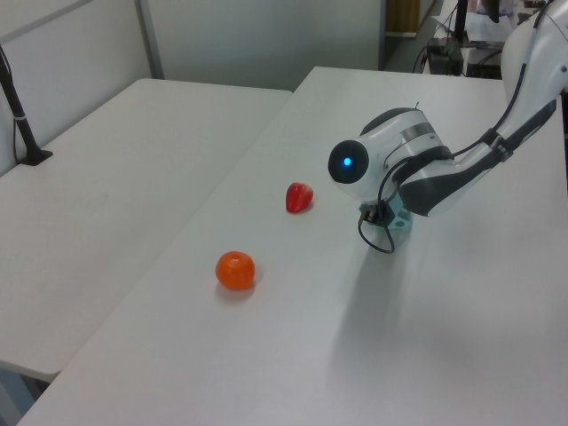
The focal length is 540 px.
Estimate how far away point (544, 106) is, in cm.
76.2
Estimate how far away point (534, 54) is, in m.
0.752
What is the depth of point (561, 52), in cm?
74.0
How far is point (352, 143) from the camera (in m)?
0.827
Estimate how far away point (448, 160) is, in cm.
82.0
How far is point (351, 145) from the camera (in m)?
0.827
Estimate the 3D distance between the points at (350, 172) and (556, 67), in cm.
31.8
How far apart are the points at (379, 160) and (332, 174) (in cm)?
7.5
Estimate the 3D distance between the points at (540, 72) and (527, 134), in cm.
8.7
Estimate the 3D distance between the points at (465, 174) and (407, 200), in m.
0.093
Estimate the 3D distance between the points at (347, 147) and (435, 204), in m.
0.157
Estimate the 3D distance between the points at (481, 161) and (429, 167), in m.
0.074
